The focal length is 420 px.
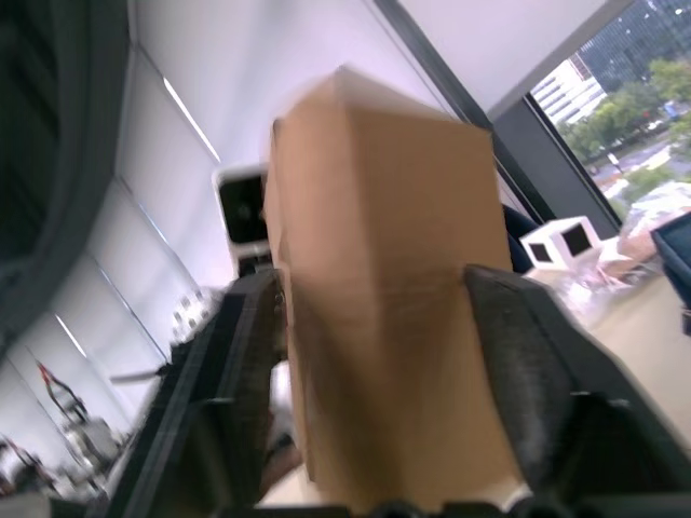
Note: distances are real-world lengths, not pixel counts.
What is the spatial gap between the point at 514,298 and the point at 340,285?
0.037m

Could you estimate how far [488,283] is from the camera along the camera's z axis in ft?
0.296

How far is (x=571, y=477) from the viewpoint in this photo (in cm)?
7.4

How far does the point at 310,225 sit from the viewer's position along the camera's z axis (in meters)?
0.100

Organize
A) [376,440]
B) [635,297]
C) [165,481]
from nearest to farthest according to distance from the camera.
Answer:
1. [165,481]
2. [376,440]
3. [635,297]

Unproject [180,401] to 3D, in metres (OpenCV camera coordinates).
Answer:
(-0.027, 0.024, 0.068)

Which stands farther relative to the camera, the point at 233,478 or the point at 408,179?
the point at 408,179

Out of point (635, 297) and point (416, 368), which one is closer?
point (416, 368)

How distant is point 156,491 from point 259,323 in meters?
0.030

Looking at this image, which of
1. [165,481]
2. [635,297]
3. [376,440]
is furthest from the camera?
[635,297]

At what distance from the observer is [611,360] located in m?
0.070

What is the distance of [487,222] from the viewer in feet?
0.400

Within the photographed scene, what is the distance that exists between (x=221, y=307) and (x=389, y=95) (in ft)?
0.214

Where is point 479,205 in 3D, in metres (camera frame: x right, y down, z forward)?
(0.039, -0.015, 0.121)

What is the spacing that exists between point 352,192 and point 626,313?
0.464m

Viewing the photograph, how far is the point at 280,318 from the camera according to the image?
0.314ft

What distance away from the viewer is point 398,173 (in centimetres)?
10.2

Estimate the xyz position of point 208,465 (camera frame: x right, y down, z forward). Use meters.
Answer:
(-0.023, 0.035, 0.071)

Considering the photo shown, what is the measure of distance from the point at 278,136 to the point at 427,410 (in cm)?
7.3

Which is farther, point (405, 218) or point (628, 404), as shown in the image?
point (405, 218)

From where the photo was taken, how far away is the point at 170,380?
0.070 meters

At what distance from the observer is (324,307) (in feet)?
0.318

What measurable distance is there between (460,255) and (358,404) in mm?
45
